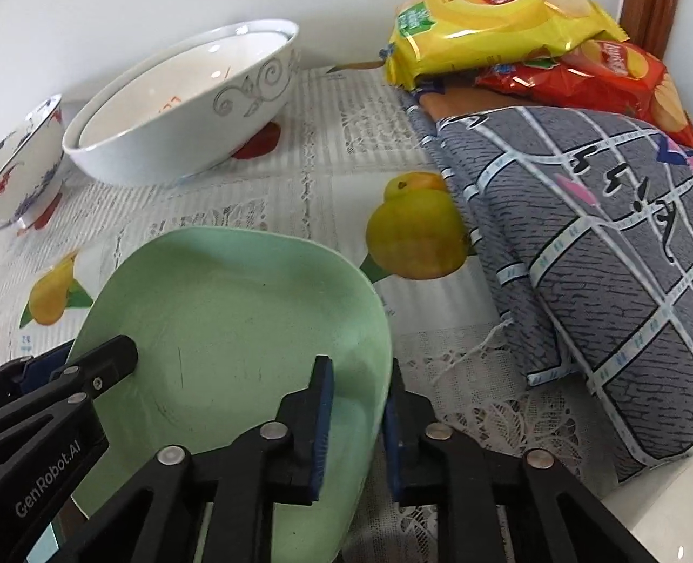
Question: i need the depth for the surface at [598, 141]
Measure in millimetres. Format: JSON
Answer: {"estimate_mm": 129}

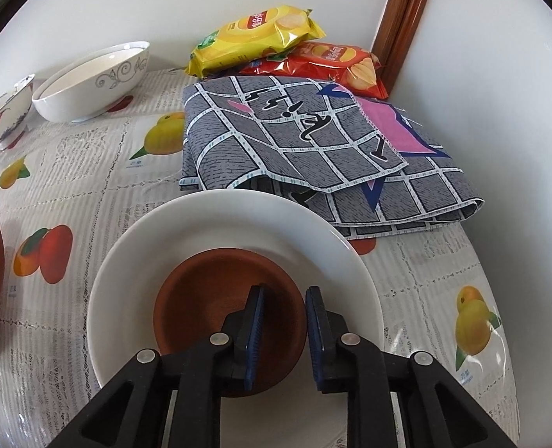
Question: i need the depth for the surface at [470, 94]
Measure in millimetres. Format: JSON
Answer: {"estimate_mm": 246}

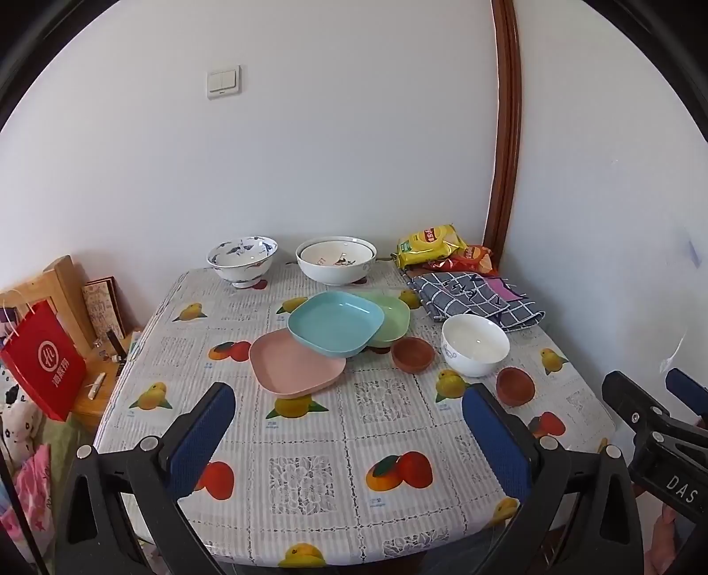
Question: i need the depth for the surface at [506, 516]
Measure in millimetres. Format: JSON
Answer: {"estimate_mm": 220}

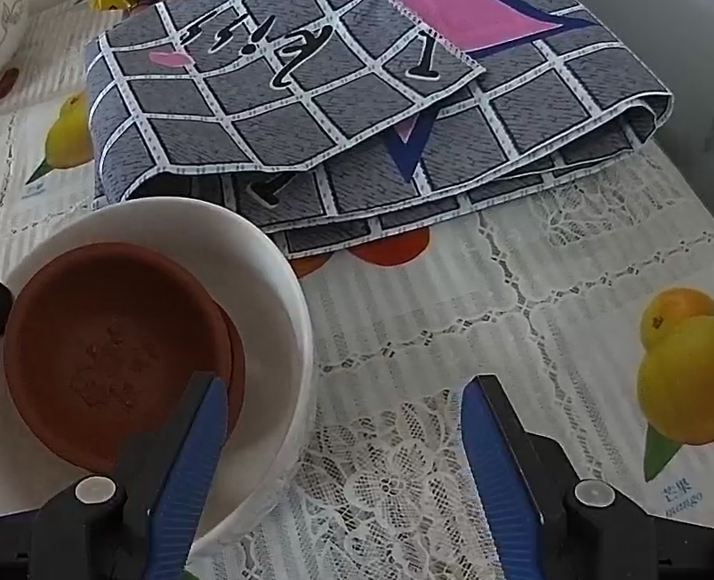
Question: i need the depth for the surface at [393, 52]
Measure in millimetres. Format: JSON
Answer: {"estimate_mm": 248}

